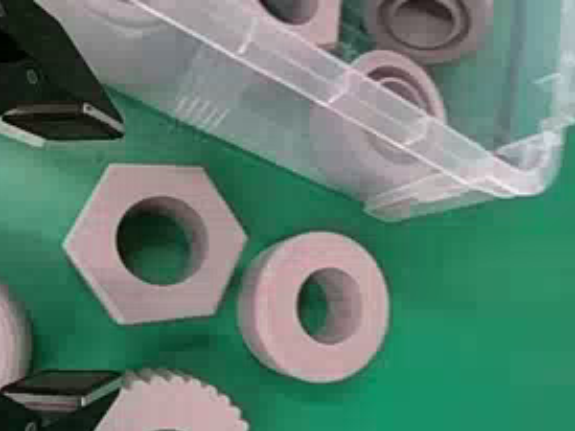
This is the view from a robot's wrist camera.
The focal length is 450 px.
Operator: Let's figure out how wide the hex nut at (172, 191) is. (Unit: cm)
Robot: 9.4 cm
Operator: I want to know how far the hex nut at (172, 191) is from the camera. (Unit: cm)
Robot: 25.5 cm
